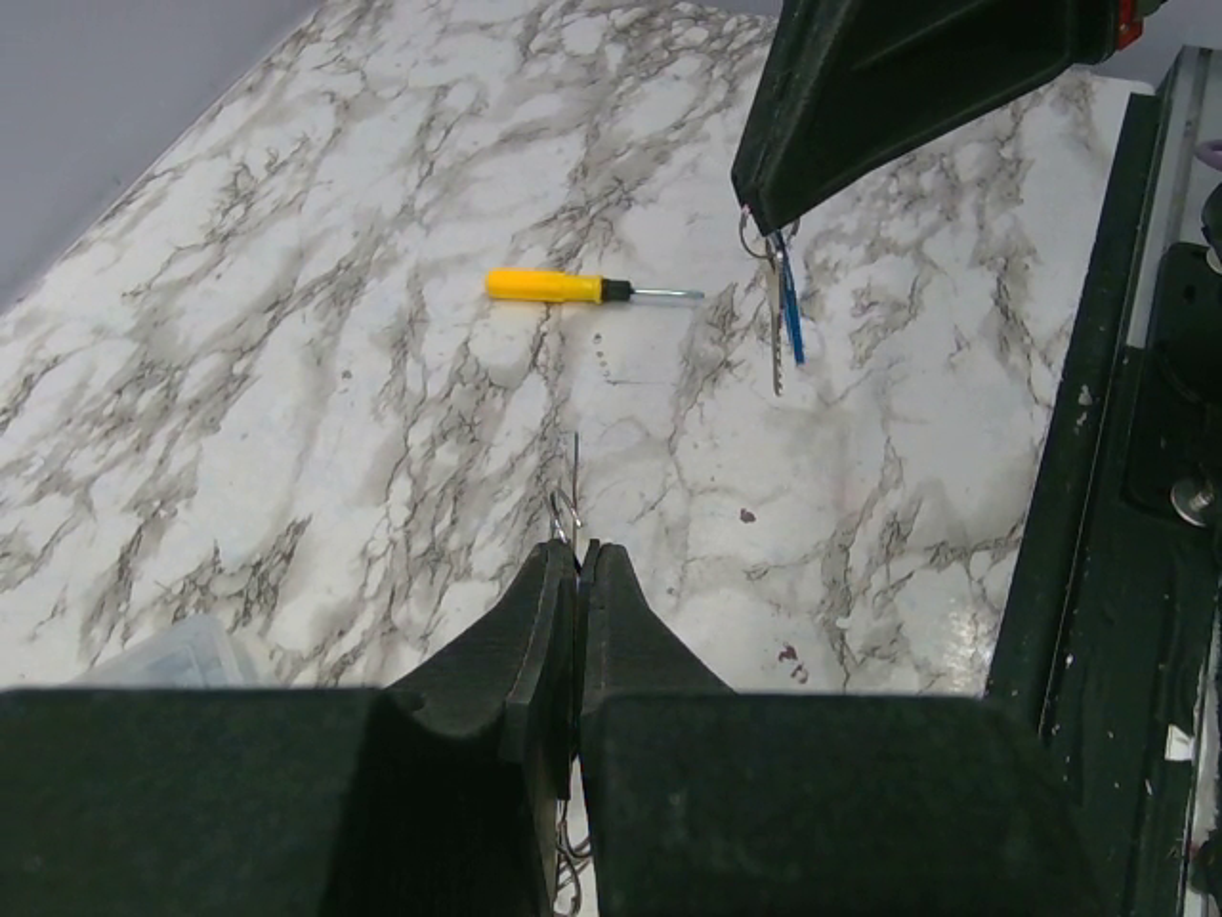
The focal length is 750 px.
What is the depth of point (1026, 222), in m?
0.50
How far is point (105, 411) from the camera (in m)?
0.50
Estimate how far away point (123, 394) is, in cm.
50.3
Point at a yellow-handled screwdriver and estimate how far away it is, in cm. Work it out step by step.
Pixel: (506, 285)
Edges: (487, 284), (669, 289)
Size in the image = √((669 − 487)² + (289 − 284)²) = 182 px
Actual size ≈ 12.1 cm
Depth = focal length × actual size ÷ size in the image = 750 × 12.1 ÷ 182 = 49.9 cm
